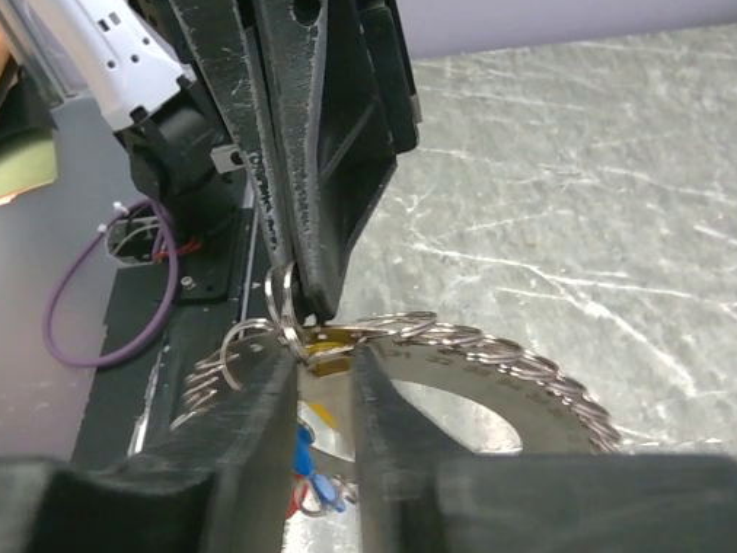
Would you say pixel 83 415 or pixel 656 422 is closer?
pixel 656 422

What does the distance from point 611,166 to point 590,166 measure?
0.02 m

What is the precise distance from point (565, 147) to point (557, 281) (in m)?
0.17

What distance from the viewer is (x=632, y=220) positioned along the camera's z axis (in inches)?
20.62

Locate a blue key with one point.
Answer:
(308, 460)

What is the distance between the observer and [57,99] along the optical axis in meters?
0.74

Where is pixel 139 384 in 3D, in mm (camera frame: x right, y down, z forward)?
(-190, 90, 463)

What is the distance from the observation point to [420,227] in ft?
1.79

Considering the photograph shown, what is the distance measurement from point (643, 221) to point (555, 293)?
0.12 metres

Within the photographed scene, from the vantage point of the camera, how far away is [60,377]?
0.47 meters

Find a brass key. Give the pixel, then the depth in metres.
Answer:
(334, 339), 0.151 metres

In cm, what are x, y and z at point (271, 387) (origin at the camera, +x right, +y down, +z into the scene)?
(-1.9, 2.1, 10.9)

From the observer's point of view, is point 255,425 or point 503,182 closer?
point 255,425

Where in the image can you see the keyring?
[507, 368]

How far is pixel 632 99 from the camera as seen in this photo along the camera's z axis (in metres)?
0.63

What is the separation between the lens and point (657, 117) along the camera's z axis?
607 millimetres

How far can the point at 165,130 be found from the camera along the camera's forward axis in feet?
1.46

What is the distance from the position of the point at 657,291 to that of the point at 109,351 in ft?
1.52

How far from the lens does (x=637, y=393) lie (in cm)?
42.3

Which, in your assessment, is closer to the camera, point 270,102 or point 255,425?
point 255,425
